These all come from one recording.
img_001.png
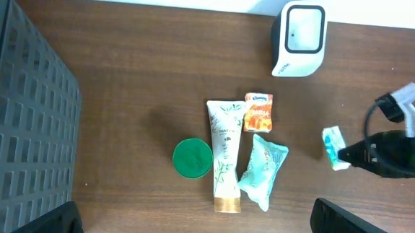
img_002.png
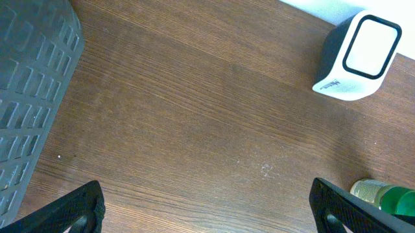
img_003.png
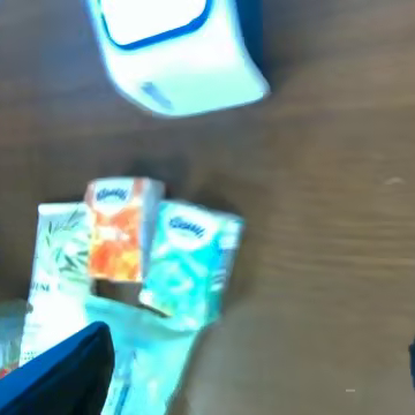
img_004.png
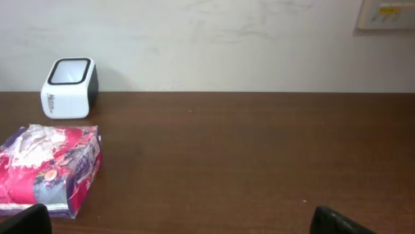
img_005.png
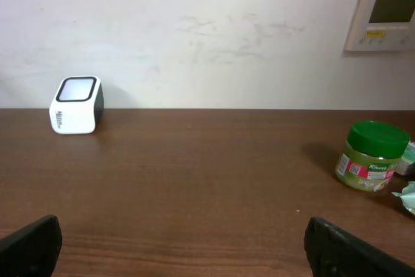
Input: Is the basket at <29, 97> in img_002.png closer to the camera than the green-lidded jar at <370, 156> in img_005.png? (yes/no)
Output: yes
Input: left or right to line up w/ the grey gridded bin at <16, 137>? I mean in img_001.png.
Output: left
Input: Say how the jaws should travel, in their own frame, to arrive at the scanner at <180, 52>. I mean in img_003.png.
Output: 0.045 m left, then 0.063 m up, then 0.153 m forward
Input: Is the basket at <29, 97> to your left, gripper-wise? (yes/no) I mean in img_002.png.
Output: yes
